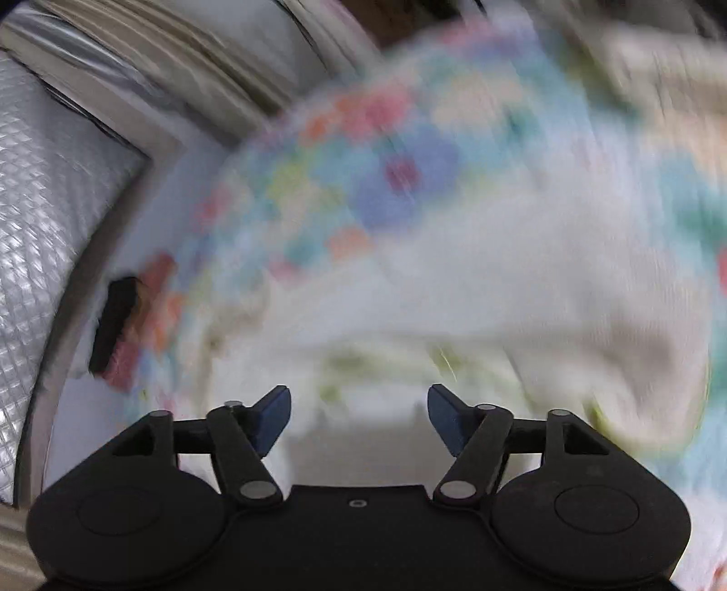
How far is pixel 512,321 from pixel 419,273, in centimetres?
10.2 cm
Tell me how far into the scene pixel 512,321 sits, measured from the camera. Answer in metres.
0.230 m
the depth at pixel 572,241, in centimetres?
22.2 cm
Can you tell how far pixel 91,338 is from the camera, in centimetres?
88.5 cm
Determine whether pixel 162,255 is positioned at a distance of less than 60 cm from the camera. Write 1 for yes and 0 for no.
0
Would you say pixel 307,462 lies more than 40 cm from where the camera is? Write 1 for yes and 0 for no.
0
